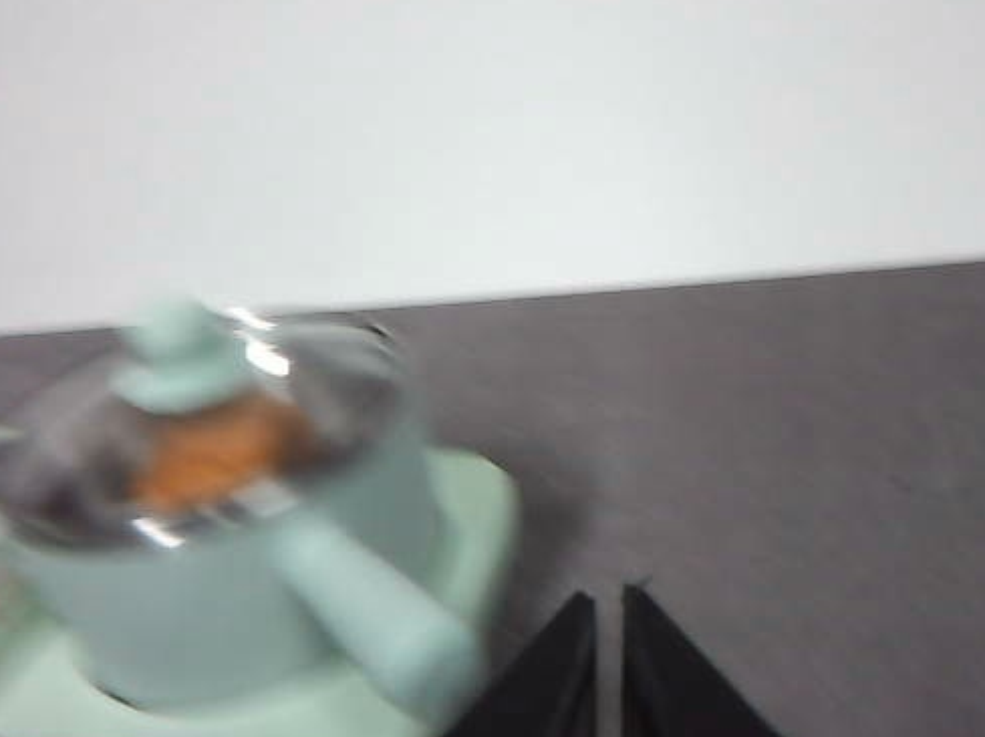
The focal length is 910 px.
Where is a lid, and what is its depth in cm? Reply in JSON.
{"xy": [206, 425], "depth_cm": 34.6}
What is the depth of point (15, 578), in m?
0.381
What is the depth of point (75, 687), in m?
0.358
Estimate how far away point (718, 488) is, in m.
0.500
